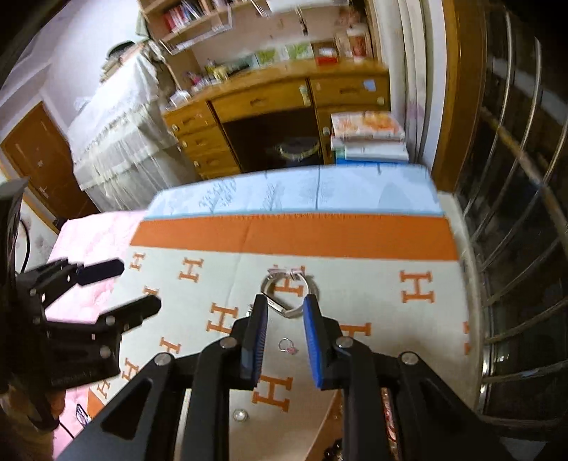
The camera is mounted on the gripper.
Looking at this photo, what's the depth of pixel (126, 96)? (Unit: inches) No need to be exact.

Close to 34 in.

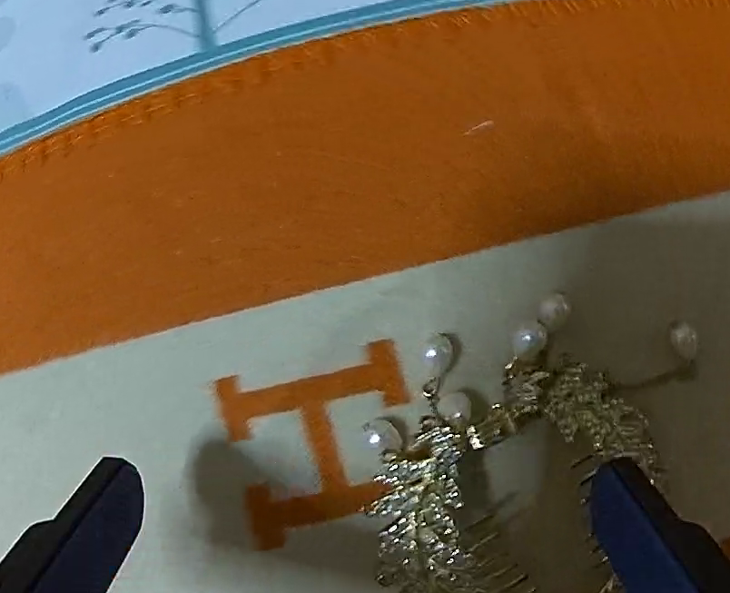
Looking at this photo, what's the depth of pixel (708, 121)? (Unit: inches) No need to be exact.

Close to 6 in.

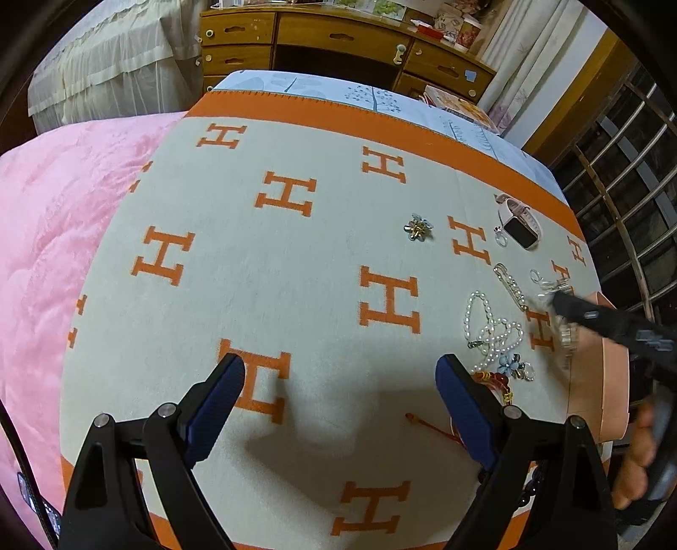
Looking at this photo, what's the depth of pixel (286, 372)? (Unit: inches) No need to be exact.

Close to 6 in.

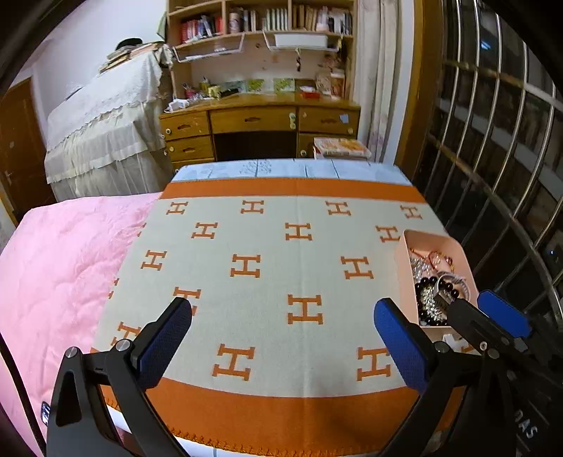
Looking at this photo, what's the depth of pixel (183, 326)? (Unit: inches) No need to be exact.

Close to 4 in.

